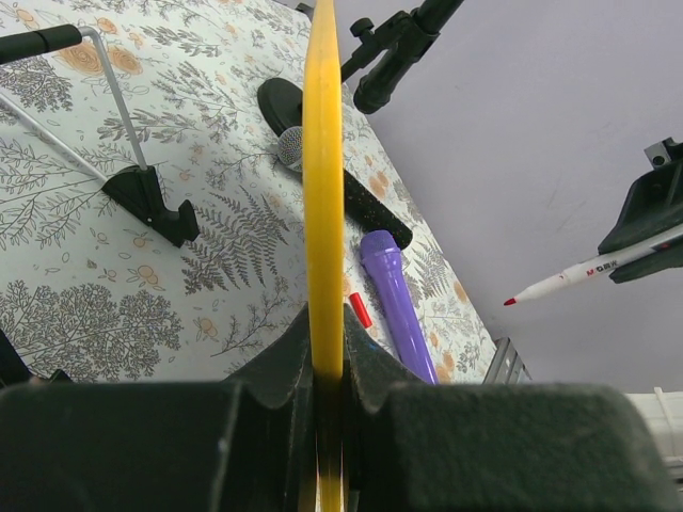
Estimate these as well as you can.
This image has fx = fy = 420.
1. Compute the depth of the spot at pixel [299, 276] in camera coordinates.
roughly 43.1 centimetres
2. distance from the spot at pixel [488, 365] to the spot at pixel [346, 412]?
roughly 66.4 centimetres
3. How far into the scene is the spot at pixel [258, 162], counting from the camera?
roughly 46.5 centimetres
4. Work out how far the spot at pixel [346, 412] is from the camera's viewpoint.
roughly 9.1 centimetres
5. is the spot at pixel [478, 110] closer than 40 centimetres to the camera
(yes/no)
no
